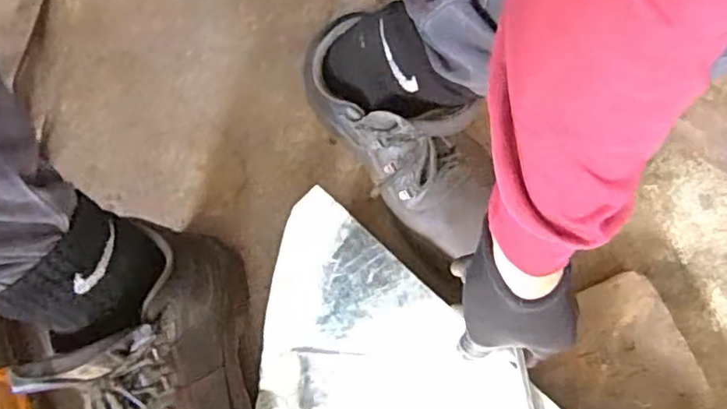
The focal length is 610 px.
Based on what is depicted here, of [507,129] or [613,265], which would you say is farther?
[613,265]

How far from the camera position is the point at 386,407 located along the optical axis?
534 millimetres

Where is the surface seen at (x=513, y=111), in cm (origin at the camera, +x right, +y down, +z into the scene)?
(8.4, -5.2, 33.2)

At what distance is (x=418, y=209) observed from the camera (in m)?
0.56

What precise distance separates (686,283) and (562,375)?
0.17 meters

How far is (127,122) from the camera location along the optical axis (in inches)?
27.38

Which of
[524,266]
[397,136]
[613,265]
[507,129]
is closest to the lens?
[507,129]

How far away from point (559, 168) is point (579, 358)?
0.29m

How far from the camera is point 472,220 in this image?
558 mm

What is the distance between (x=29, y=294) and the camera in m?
0.44

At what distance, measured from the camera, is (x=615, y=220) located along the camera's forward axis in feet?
1.12

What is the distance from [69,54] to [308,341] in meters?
0.44

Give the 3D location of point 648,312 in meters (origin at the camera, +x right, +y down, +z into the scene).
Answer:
(0.264, 0.099, 0.542)

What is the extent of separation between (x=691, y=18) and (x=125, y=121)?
603mm

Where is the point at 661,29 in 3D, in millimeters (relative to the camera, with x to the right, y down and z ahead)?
(123, -72, 239)

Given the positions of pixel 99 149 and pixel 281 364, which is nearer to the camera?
pixel 281 364

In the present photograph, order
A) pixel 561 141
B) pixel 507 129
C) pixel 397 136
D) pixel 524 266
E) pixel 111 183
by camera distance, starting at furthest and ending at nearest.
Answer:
pixel 111 183
pixel 397 136
pixel 524 266
pixel 507 129
pixel 561 141

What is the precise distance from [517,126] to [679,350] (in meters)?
0.33

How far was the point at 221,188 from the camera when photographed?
0.66m

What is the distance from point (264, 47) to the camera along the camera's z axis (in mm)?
699

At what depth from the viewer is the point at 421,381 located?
20.62 inches

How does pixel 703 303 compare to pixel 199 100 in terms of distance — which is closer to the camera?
pixel 703 303

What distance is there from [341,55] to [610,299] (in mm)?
331
